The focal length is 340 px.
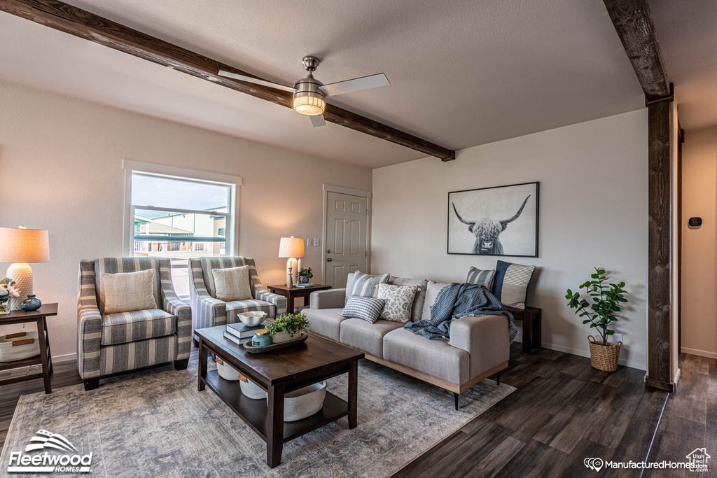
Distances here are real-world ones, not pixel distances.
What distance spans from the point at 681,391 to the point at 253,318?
3565 millimetres

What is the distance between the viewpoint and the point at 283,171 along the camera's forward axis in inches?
200

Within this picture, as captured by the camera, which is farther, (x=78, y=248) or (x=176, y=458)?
(x=78, y=248)

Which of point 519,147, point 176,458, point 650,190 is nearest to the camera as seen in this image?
point 176,458

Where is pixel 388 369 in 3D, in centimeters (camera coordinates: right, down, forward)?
(29, 124, 325)

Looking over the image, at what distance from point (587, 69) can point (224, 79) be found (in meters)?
2.83

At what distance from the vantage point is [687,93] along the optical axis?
9.89ft

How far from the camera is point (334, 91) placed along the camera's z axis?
2.40 metres

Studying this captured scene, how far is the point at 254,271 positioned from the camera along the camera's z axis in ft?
14.4

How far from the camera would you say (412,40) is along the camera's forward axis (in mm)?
2348

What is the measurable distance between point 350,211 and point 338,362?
4.04 m

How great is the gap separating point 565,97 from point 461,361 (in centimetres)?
258

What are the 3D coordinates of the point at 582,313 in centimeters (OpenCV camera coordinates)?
(244, 81, 375)

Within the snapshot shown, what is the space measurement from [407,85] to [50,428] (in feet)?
11.7

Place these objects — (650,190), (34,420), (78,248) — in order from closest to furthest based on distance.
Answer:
(34,420)
(650,190)
(78,248)

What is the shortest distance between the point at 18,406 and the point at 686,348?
6.29 metres

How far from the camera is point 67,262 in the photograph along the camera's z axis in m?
3.39

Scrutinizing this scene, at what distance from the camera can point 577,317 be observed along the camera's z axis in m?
3.81

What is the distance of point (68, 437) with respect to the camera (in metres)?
2.06

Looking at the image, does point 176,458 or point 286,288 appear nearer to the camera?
point 176,458

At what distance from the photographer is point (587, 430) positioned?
2238mm

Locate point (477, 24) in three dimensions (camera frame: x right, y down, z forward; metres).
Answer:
(0.75, -1.35, 2.17)

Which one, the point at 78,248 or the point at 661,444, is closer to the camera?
the point at 661,444
